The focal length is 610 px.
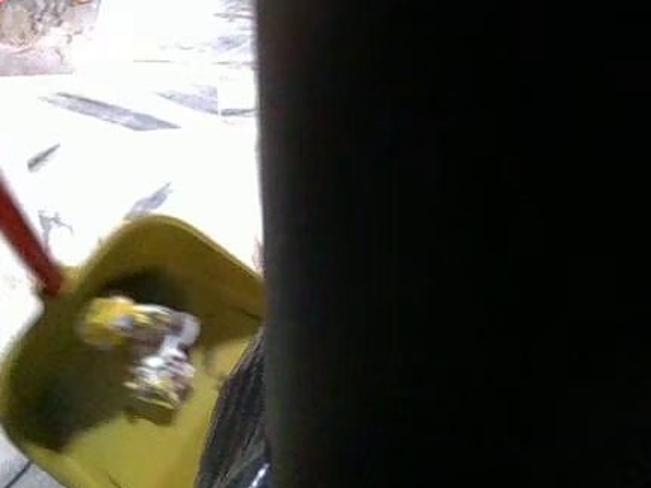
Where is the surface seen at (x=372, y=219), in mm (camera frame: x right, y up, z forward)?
(4, 2, 55)

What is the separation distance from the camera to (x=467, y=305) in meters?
0.056

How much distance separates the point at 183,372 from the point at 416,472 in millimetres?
600

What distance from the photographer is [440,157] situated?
0.052 meters

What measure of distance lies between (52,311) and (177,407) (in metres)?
0.164

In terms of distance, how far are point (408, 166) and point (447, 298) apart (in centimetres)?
1.3

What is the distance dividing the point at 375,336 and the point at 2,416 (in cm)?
52.6

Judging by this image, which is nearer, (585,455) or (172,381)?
(585,455)

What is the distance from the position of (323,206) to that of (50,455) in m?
0.569

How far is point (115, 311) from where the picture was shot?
591mm

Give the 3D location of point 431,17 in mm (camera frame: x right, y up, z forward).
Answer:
(9, 18, 49)

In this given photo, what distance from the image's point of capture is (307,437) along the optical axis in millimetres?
66

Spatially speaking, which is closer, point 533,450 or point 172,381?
point 533,450

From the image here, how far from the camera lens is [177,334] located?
638mm

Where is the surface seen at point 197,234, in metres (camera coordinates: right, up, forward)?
(-0.126, 0.009, 0.608)

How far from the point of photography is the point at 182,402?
24.81 inches

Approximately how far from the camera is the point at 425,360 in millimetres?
59

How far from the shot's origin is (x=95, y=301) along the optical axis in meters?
0.591

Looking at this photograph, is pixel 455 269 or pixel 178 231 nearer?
pixel 455 269

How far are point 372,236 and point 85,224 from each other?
1.236 metres

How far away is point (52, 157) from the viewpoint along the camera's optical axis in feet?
4.371
